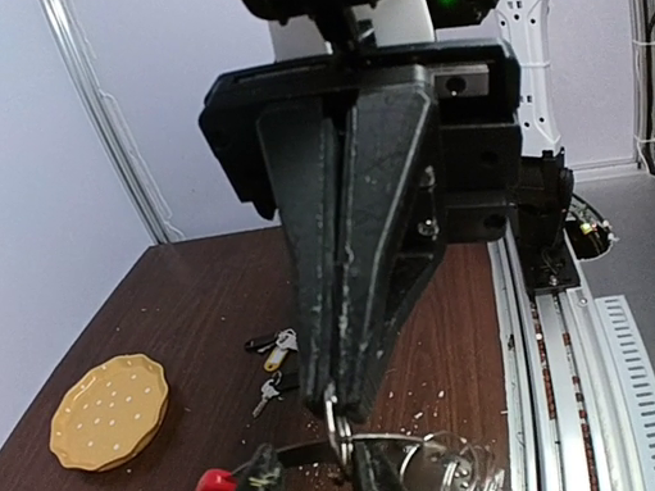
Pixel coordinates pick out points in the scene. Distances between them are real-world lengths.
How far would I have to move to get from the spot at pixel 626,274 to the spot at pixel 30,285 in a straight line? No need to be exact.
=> 90 centimetres
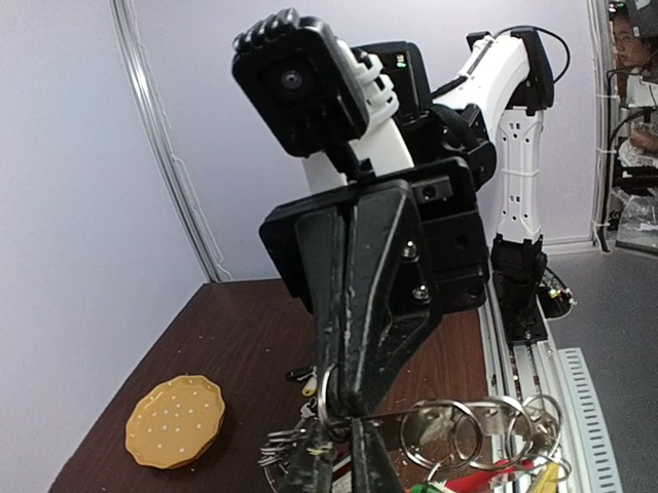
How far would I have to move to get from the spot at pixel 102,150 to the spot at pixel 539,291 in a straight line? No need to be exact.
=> 95 centimetres
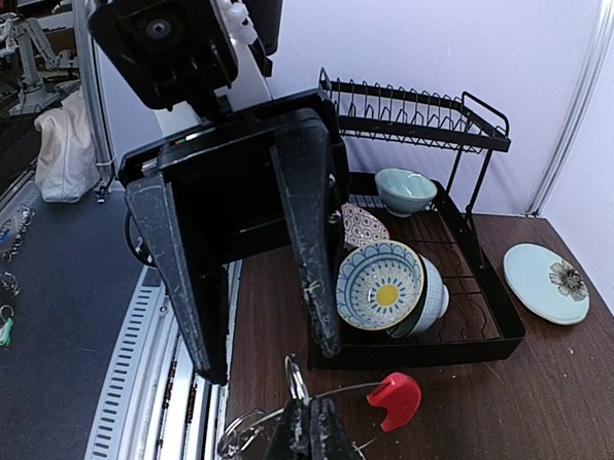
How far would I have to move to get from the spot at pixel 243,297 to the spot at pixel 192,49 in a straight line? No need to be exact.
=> 42 centimetres
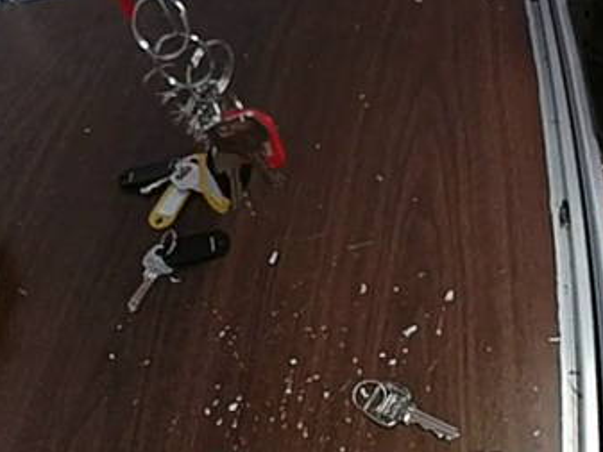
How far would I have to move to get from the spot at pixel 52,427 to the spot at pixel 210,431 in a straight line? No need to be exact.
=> 11 centimetres
